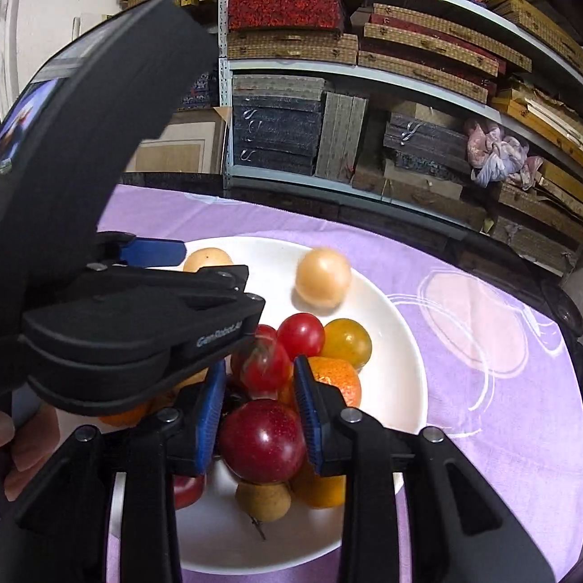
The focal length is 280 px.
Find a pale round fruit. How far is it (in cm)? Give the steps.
Position in the image: (324, 278)
Edge pixels: (296, 269), (349, 287)
Size in the image = √((349 − 296)² + (287 − 269)²) = 56 px
Physical size ≈ 4.4 cm
Depth = focal length × physical size ÷ size in the image = 280 × 4.4 ÷ 56 = 22.0 cm
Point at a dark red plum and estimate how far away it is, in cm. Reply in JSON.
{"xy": [263, 442], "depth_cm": 10.4}
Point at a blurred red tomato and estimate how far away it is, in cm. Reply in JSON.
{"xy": [263, 363], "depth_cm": 13.9}
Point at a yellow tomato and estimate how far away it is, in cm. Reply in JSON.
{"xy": [347, 343], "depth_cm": 16.4}
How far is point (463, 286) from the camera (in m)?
0.27
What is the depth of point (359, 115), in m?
0.89
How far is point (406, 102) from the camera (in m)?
0.79
